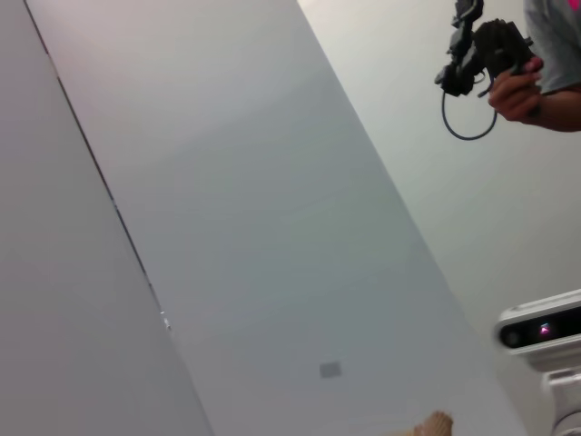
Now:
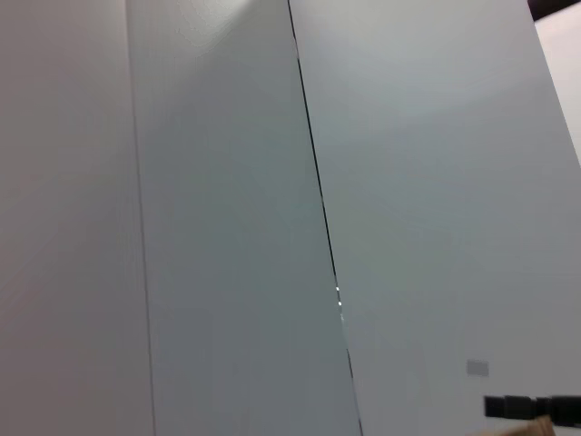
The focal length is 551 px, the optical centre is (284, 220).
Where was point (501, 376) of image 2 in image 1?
[354, 375]
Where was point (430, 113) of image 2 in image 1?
[226, 123]
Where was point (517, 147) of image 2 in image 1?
[319, 146]
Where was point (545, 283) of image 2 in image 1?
[373, 275]
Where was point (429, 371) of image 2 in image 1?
[285, 390]
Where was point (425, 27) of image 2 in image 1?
[198, 31]
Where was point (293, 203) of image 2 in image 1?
[96, 249]
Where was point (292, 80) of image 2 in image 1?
[57, 104]
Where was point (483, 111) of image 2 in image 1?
[278, 114]
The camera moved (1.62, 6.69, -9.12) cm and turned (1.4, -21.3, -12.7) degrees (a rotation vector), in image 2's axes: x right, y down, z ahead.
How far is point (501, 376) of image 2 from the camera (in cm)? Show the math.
In image 1: (354, 375)
Lens distortion: small
Corrected for the turn = (354, 375) rotated by (-1.4, 21.3, 12.7) degrees = (538, 446)
Disparity in y = 446 - 376 = 70 px
Pixels from centre = 446 - 220 = 226 px
Depth = (focal length * move down - pixels from centre * move ahead) / disparity = (551 * 6.69 - 226 * (-9.12)) / 70 = (3686.19 - (-2061.12)) / 70 = 5747.31 / 70 = 82.1 cm
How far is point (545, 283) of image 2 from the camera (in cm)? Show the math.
In image 1: (373, 275)
Lens distortion: small
Corrected for the turn = (373, 275) rotated by (-1.4, 21.3, 12.7) degrees = (588, 343)
Disparity in y = 343 - 283 = 60 px
Pixels from centre = 343 - 220 = 123 px
Depth = (focal length * move down - pixels from centre * move ahead) / disparity = (551 * 6.69 - 123 * (-9.12)) / 60 = (3686.19 - (-1121.76)) / 60 = 4807.95 / 60 = 80.1 cm
